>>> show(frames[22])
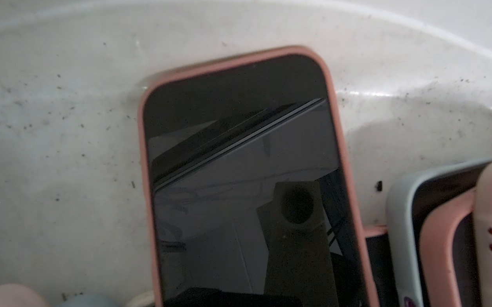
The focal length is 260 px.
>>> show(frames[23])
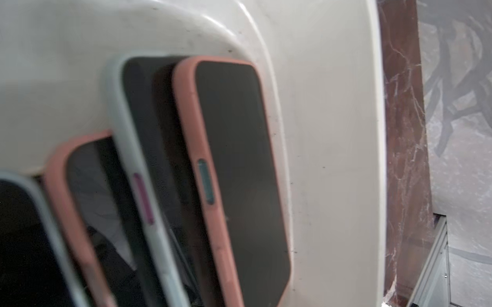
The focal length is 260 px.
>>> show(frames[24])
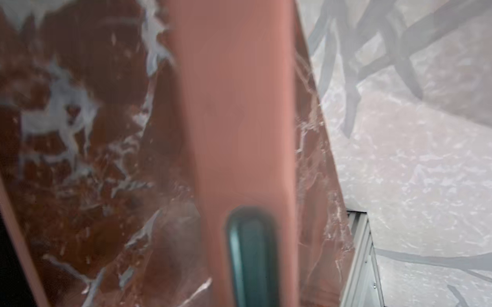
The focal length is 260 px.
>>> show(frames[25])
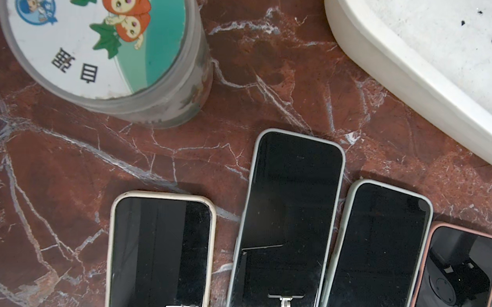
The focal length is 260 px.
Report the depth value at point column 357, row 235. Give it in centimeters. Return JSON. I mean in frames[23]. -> {"estimate_cm": 16.1}
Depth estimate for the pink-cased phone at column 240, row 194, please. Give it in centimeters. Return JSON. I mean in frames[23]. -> {"estimate_cm": 13.4}
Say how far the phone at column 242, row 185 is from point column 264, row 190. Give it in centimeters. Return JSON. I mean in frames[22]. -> {"estimate_cm": 0.8}
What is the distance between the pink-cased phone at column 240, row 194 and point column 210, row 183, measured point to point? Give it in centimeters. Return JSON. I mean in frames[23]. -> {"estimate_cm": 1.9}
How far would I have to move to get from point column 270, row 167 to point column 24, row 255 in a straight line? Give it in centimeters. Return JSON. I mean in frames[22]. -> {"estimate_cm": 10.4}
